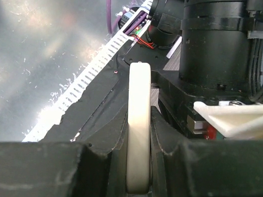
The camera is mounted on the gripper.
What's the span of the phone at (138, 87) along its longest direction? Use cm. Reply in plain English.
Answer: At full length, the phone at (138, 87) measures close to 7 cm.
How wide is the phone at (138, 87), for grasping purposes? Use cm. Reply in plain English.
Answer: For the phone at (138, 87), the width is 1 cm.
